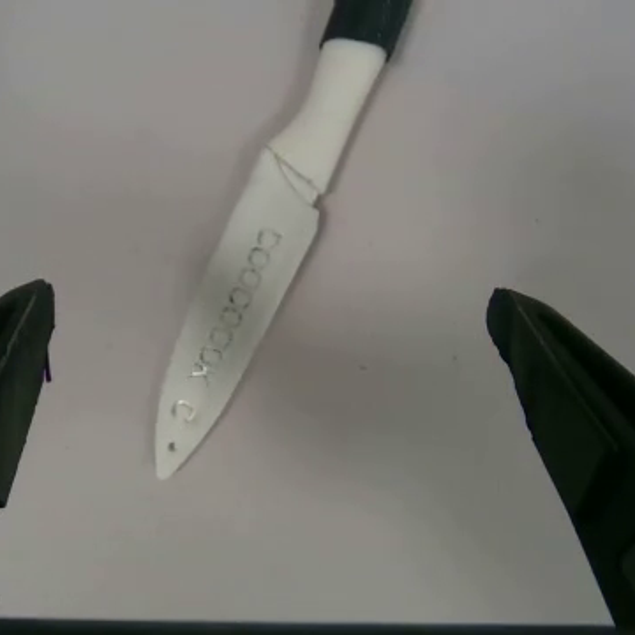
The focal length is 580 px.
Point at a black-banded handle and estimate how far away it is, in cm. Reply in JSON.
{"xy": [337, 103], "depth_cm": 18.9}
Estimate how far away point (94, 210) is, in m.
0.197
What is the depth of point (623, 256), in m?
0.189
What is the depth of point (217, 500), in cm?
19.6
